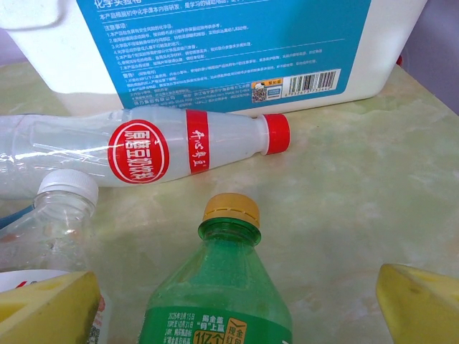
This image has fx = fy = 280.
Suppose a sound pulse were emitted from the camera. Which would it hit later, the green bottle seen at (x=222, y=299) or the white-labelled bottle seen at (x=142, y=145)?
The white-labelled bottle
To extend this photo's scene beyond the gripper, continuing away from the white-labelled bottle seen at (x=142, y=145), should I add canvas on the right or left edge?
Right
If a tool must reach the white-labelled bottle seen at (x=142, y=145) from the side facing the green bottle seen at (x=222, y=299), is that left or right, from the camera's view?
Right
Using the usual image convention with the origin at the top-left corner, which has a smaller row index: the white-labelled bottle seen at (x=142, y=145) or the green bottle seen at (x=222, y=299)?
The white-labelled bottle
